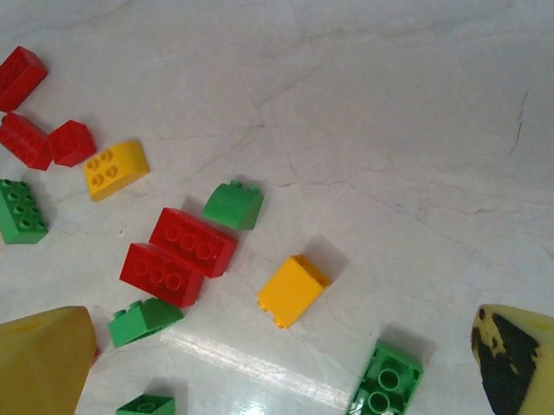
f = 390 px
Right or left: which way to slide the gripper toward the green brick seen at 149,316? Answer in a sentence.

The green brick seen at 149,316 is positioned to the gripper's left.

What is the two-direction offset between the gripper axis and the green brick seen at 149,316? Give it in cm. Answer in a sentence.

To center the green brick seen at 149,316 on the tool axis, the gripper moves 9.5 cm to the left and 13.9 cm down.

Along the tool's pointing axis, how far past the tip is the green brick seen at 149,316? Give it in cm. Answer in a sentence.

The forward distance from the fingertips along the gripper's pointing direction to the green brick seen at 149,316 is 13.8 cm.

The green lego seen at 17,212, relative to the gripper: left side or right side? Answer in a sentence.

In this image, the green lego seen at 17,212 sits on the gripper's left.

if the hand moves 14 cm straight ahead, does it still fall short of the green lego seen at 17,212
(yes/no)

Yes.

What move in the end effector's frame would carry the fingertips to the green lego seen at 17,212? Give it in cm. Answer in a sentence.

Using the gripper's own axes, the move from the fingertips to the green lego seen at 17,212 is 24.2 cm to the left, 10.8 cm down and 23.4 cm forward.

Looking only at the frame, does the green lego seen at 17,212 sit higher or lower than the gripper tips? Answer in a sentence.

In the frame, the green lego seen at 17,212 appears higher than the gripper tips.

